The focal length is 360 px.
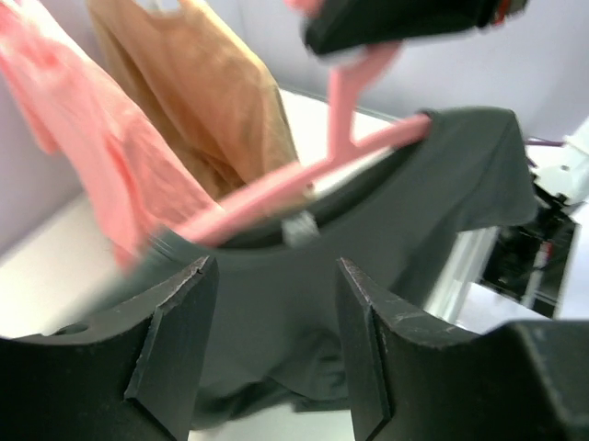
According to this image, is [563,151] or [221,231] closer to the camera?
[221,231]

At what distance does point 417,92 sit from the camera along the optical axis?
816 mm

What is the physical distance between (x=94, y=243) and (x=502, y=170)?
656 millimetres

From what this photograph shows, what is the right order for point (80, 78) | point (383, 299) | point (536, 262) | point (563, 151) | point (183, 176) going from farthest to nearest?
point (536, 262) → point (563, 151) → point (183, 176) → point (80, 78) → point (383, 299)

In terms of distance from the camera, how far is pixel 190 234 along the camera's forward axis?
8.00 inches

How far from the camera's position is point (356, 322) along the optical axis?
0.320ft

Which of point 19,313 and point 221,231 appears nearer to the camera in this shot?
point 221,231

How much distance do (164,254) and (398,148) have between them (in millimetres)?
173

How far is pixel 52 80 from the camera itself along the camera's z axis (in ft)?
1.084

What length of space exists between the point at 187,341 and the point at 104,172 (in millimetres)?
328

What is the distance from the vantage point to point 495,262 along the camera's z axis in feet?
1.911

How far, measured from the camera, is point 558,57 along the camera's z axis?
0.629 metres

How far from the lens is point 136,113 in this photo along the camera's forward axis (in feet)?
1.043

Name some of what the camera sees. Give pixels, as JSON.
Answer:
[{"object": "hanger", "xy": [267, 193]}]

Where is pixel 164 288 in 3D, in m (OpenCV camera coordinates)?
(-0.037, 0.019, 0.107)

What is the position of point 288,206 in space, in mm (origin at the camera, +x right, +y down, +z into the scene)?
(1, -11, 226)

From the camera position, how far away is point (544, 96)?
0.683 meters

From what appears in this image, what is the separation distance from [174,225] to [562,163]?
1.630 ft
